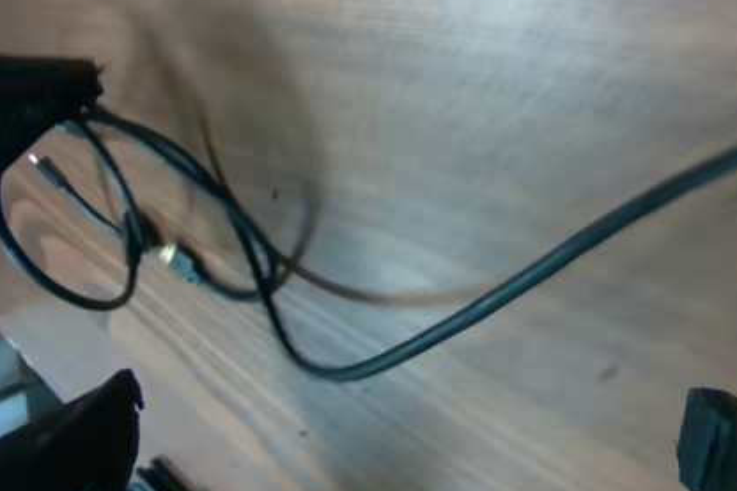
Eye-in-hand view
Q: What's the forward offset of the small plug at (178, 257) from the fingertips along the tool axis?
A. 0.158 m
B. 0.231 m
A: B. 0.231 m
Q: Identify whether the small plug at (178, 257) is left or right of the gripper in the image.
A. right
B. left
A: B. left
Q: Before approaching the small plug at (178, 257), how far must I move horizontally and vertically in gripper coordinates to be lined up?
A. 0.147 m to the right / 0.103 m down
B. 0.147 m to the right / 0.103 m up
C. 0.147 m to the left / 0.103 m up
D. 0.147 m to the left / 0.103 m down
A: D. 0.147 m to the left / 0.103 m down
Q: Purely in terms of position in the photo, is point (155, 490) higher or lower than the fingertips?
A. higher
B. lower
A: B. lower
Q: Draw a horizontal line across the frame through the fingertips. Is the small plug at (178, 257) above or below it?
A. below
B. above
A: B. above
